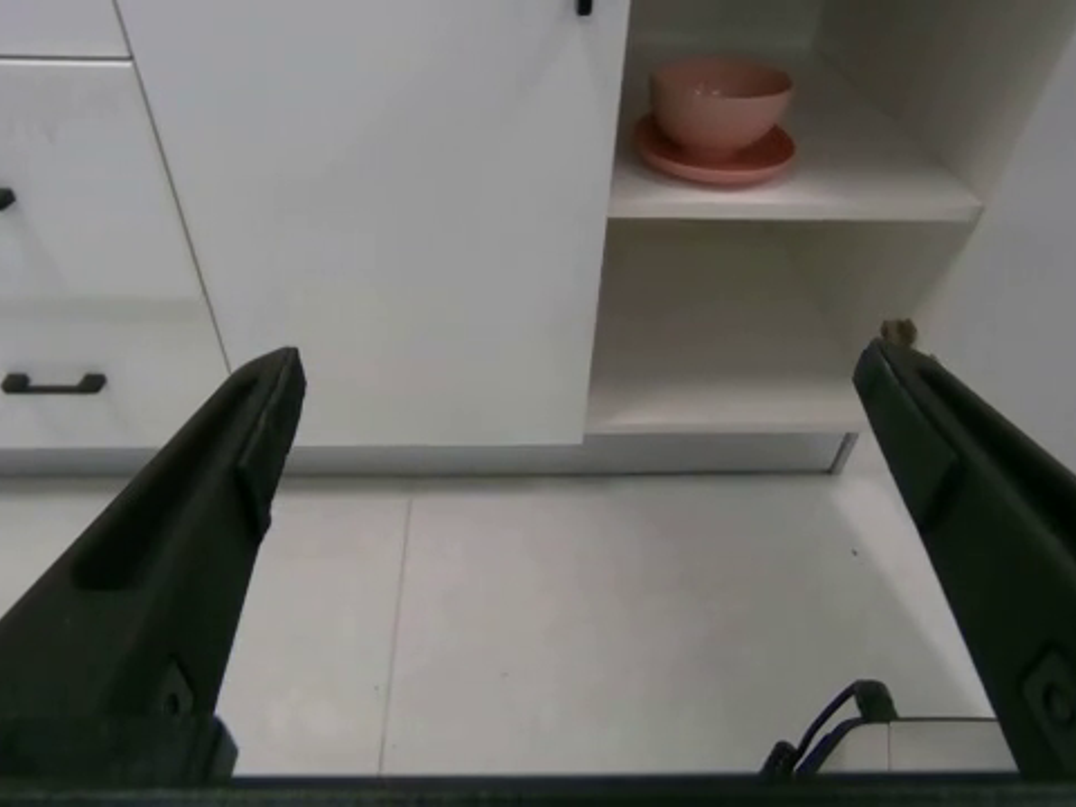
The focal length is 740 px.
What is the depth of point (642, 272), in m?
1.066
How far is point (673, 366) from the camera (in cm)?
95.0
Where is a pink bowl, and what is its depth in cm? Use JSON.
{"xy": [731, 113], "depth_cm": 70.3}
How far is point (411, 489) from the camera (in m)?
0.943
